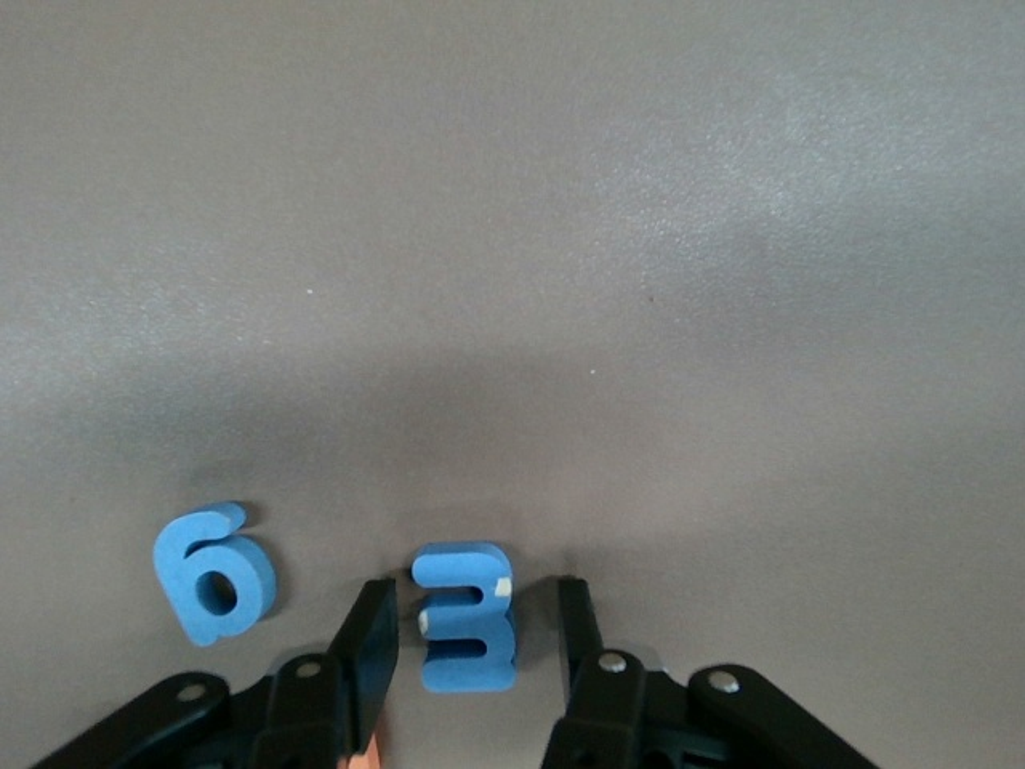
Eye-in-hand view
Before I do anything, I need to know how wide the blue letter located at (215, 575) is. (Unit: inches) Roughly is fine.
1

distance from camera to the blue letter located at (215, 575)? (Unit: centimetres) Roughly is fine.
16

